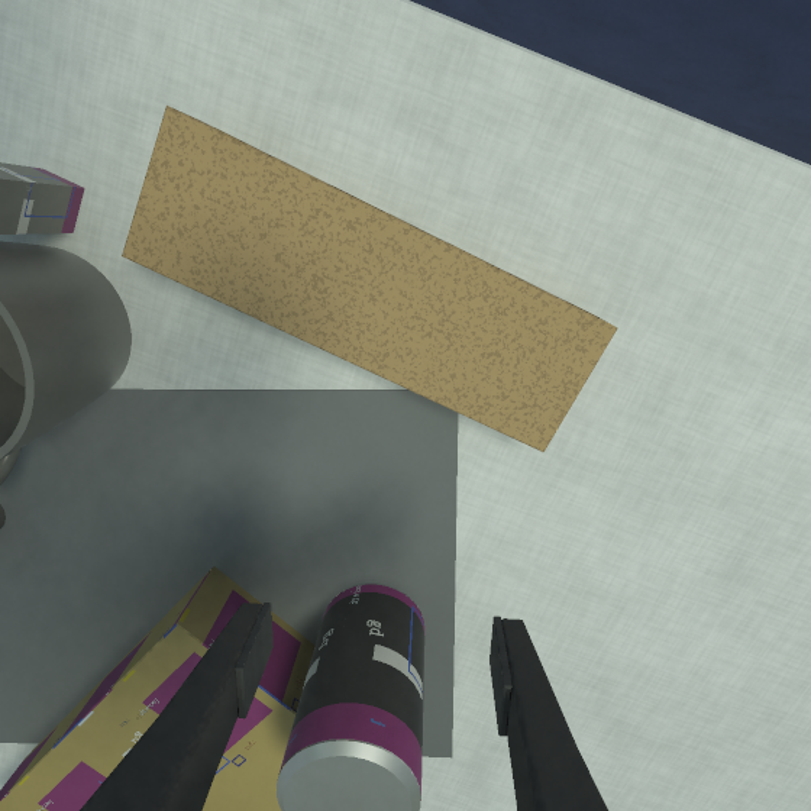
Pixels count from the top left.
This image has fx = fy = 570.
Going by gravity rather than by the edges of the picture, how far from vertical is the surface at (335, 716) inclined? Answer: approximately 0°
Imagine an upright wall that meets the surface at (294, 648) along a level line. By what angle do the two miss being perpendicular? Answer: approximately 90°
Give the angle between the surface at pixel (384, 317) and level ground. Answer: approximately 0°
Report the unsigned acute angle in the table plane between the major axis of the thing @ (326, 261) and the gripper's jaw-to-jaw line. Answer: approximately 23°
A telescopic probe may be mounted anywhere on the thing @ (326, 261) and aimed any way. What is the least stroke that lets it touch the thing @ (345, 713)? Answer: approximately 13.0 cm
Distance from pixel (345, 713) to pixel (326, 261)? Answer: approximately 20.9 cm
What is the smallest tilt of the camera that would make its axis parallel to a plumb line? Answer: approximately 18°
